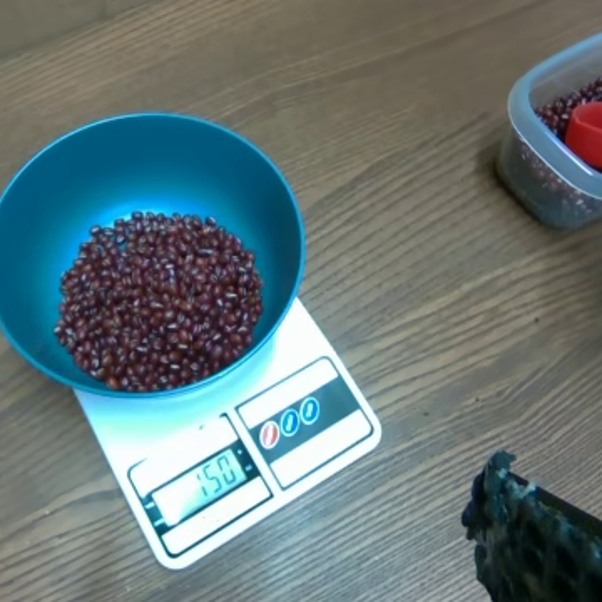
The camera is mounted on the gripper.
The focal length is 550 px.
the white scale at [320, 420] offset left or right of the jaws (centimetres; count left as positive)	-6.0
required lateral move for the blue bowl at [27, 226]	left
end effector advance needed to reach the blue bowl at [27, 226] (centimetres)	22.6
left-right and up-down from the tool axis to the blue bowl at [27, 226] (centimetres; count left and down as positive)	[11.0, 2.5]
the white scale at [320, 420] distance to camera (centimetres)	32.9
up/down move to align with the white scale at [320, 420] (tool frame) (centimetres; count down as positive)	13.6
